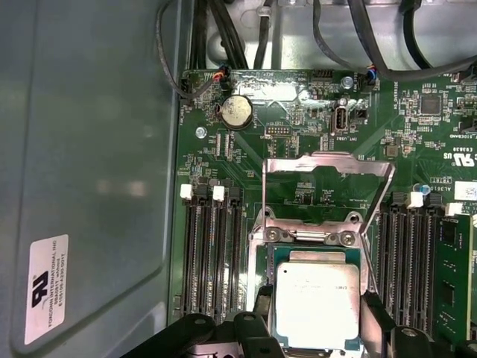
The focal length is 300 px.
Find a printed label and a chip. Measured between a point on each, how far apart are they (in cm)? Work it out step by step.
Printed label: pixel (48, 253), depth ~ 9.1 cm
Chip: pixel (429, 101), depth ~ 18.3 cm
Difference across the image ~ 19.4 cm
Depth difference = 18.3 - 9.1 = 9.2 cm
Straight-line distance = sqrt(difference across the image**2 + depth difference**2) = sqrt(19.4**2 + 9.2**2) = 21.5 cm
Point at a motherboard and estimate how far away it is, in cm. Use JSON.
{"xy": [308, 115], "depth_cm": 19.1}
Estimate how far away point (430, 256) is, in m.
0.177
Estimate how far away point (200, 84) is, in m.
0.200
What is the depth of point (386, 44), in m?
0.200
